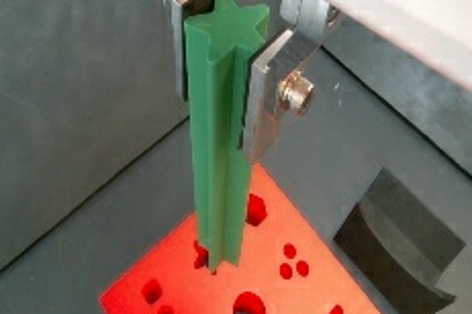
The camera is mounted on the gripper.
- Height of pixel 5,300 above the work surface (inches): 0.0
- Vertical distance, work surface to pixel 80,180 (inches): 0.9
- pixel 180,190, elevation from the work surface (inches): 0.0
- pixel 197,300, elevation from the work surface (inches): 2.0
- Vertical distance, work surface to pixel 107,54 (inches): 3.7
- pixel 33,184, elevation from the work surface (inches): 1.7
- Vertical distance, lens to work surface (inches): 15.3
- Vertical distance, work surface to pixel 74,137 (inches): 2.1
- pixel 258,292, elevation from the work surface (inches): 2.0
